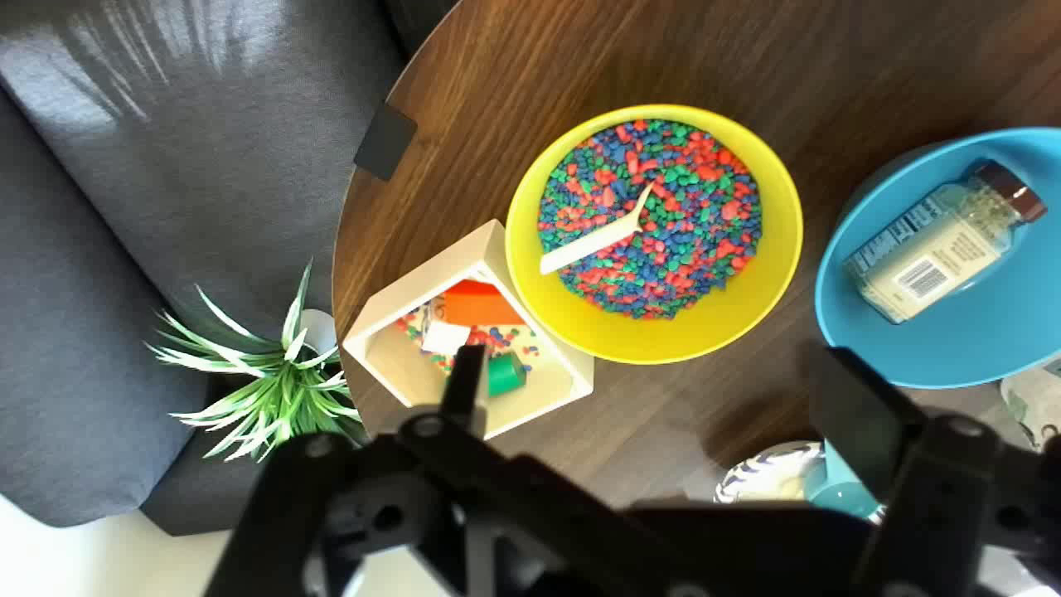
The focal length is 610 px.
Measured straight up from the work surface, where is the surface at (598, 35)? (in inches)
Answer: 0.0 inches
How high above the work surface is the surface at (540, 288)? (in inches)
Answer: 2.1 inches
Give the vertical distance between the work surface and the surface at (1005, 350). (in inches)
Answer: 2.1 inches
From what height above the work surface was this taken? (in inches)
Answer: 15.6 inches
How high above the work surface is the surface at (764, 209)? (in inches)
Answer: 1.6 inches
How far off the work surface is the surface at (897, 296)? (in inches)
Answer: 2.0 inches
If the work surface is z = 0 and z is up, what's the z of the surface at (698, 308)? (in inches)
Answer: 1.5 inches
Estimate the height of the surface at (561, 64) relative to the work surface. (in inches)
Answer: 0.0 inches
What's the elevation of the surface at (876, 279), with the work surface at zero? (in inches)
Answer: 1.8 inches
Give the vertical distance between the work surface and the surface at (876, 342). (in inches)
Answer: 1.8 inches
